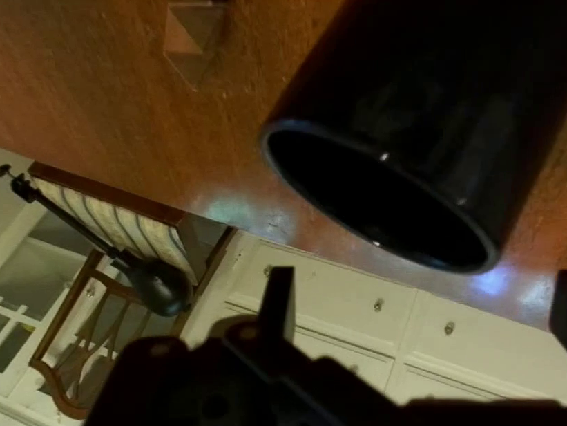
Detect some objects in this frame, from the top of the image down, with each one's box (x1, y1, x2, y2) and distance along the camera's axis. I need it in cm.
1. wooden chair: [29, 163, 236, 419], 162.0 cm
2. white cabinet: [227, 241, 416, 356], 169.1 cm

